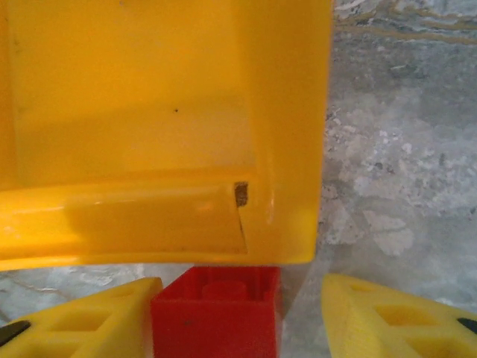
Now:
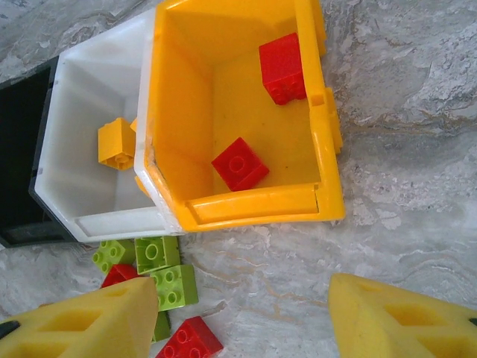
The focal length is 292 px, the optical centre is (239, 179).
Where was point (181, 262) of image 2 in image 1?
out of view
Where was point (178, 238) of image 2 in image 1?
out of view
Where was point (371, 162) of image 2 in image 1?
[360, 107]
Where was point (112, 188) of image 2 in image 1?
out of view
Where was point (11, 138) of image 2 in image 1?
out of view
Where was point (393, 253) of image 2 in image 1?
hidden
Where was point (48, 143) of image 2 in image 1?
out of view
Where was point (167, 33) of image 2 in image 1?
out of view
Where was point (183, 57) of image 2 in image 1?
out of view
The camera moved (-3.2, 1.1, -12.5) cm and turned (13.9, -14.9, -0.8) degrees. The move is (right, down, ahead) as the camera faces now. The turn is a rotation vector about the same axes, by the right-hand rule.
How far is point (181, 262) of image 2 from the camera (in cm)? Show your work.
In image 1: out of view, so can't triangulate
Depth ≈ 25.7 cm
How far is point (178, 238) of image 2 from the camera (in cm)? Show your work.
In image 1: out of view, so can't triangulate
Depth ≈ 26.4 cm
